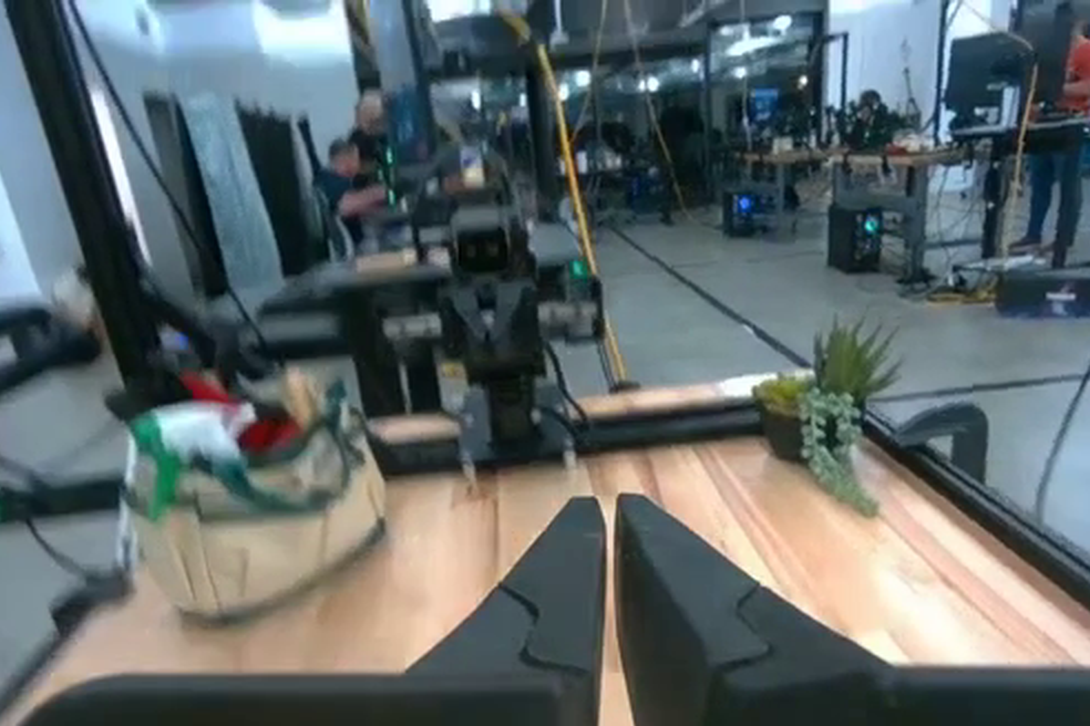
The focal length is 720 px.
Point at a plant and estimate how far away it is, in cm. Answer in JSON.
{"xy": [854, 361], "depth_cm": 67.5}
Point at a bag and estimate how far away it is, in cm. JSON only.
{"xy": [249, 521], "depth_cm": 51.3}
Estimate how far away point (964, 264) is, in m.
4.46
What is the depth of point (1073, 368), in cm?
313.5
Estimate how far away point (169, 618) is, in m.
0.57
